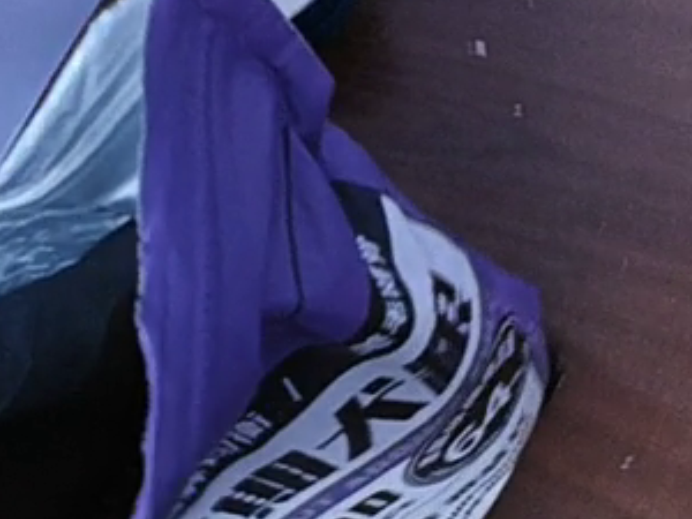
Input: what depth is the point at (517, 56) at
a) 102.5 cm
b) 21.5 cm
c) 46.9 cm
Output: c)
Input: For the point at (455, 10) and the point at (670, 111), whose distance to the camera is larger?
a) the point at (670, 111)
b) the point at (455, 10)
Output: b)
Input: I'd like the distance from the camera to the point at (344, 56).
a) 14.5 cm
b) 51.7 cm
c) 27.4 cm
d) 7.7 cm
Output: b)
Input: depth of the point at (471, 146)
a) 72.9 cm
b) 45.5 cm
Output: b)
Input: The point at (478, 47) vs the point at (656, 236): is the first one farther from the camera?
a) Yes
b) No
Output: a)
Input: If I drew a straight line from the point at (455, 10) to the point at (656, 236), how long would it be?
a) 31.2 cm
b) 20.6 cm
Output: b)
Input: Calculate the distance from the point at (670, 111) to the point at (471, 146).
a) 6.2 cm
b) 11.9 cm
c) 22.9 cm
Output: b)
